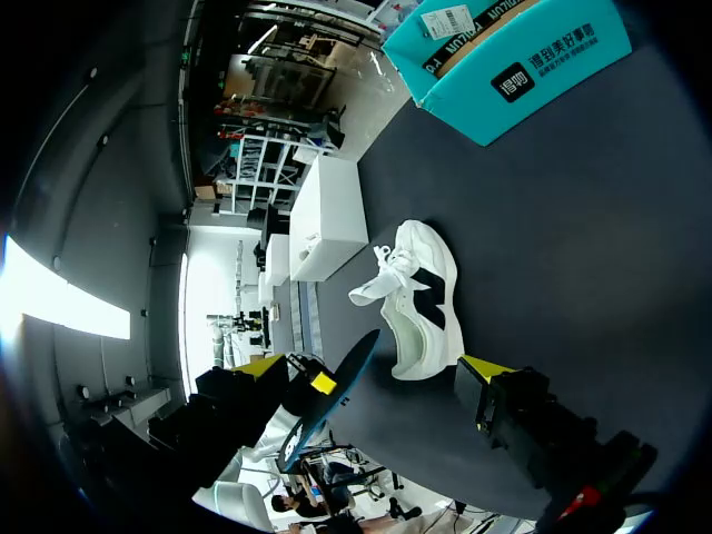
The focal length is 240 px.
camera-to-point at [299, 293] distance - 1373 mm
viewer distance to the point at [467, 111] - 254 mm
distance between the point at [540, 172] and the point at [395, 159] - 383 mm
the point at [193, 346] distance to camera - 3480 mm
